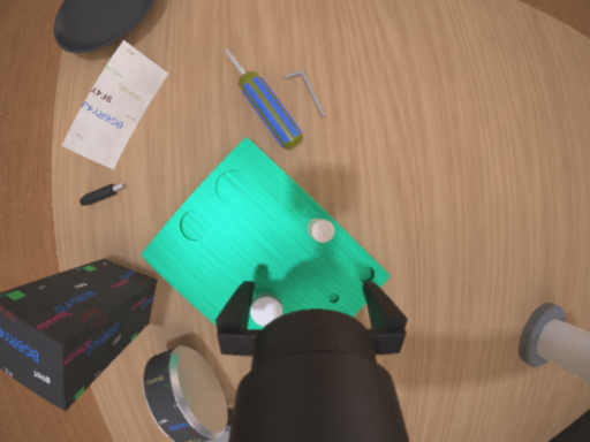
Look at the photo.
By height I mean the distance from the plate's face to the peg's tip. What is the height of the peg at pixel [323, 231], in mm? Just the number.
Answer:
28
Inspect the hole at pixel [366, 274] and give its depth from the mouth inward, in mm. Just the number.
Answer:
9
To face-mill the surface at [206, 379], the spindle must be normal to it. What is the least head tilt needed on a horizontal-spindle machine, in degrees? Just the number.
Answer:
0
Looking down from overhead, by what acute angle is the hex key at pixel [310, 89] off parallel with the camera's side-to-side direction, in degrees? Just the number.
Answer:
66
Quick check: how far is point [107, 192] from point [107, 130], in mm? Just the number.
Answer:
55
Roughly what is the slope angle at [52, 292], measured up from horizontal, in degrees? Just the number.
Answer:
90
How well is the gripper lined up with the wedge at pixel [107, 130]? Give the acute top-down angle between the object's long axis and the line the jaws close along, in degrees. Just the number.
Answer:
62
